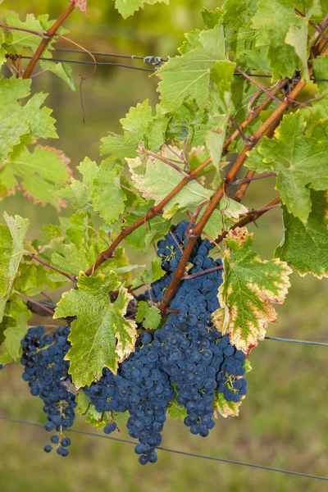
I'd like the real length of the grape leaf located at x=248, y=291, please. -> 141 mm
What would you say the width of the grape leaf located at x=248, y=291 is? -> 80 mm
Estimate the grape stem located at x=178, y=189's real width, not how big it looks in the image. -> 7 mm
